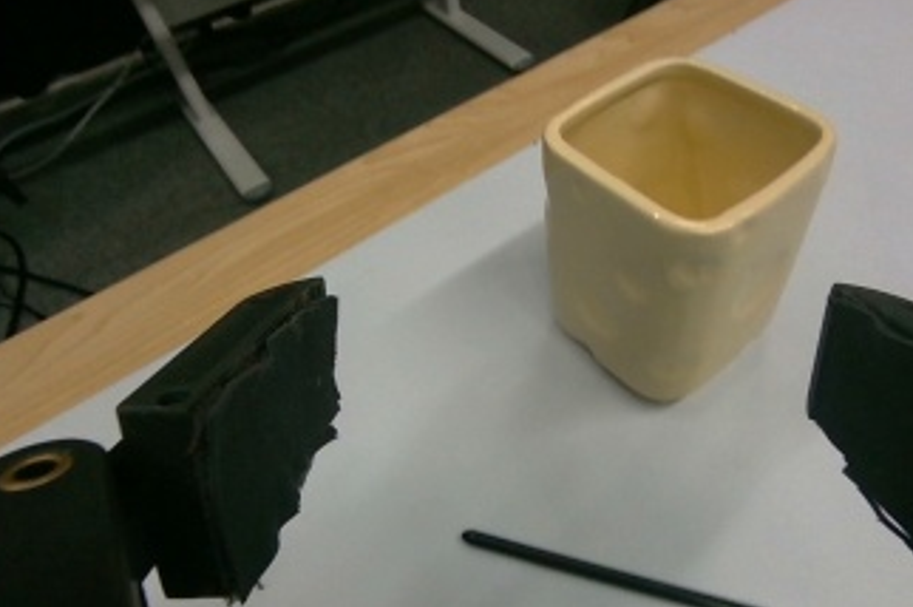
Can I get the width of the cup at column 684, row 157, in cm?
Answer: 10.4 cm wide.
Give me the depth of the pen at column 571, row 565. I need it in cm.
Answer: About 23.2 cm from the camera.
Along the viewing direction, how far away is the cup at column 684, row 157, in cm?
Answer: 27.4 cm.
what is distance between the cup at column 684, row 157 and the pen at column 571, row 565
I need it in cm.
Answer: About 17.8 cm apart.
